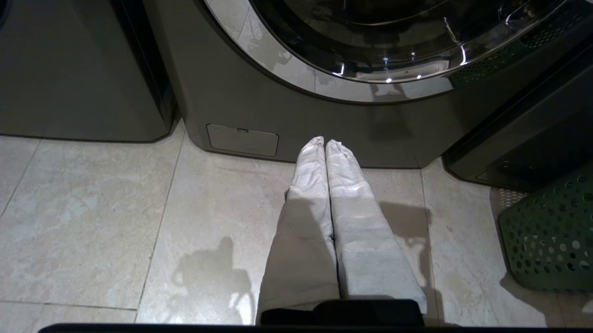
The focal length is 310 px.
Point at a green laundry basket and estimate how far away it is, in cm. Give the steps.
Location: (546, 223)
Endpoints: (545, 187), (545, 290)
Size in pixels = 290 − 187 = 103 px
Real size ≈ 23.7 cm
Distance from the camera = focal length × real size ÷ size in pixels = 310 × 23.7 ÷ 103 = 71.3 cm
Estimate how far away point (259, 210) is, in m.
0.752
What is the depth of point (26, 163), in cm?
72.0
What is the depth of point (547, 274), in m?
0.660
